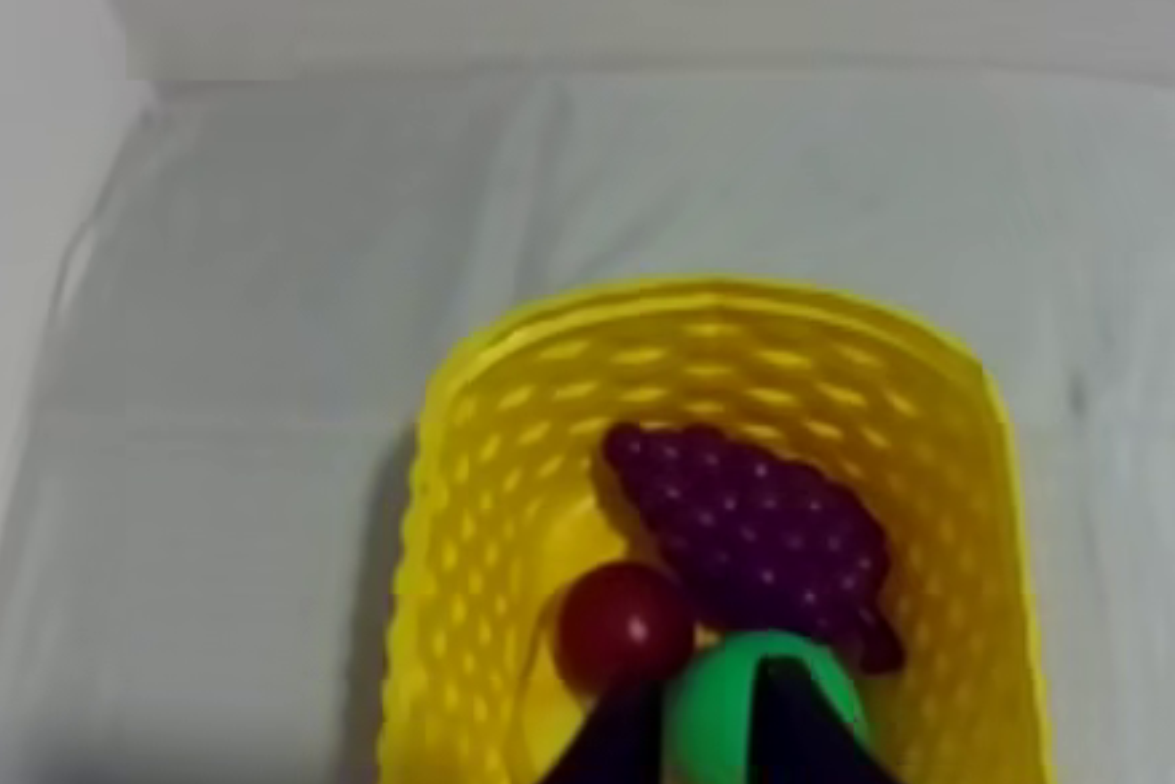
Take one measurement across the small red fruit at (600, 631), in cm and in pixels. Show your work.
Real size ≈ 5.3 cm
Opposite edges: (551, 649), (685, 602)
Apparent size = sqrt((685 - 551)^2 + (649 - 602)^2) = 142 px
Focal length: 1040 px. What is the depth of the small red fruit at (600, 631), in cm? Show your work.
Distance from the camera = focal length * real size / apparent size = 1040 * 5.3 / 142 = 38.8 cm
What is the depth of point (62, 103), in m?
0.470
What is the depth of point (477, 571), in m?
0.340
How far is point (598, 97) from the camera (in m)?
0.540
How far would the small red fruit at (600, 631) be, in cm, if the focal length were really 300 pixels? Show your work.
Distance from the camera = focal length * real size / apparent size = 300 * 5.3 / 142 = 11.2 cm
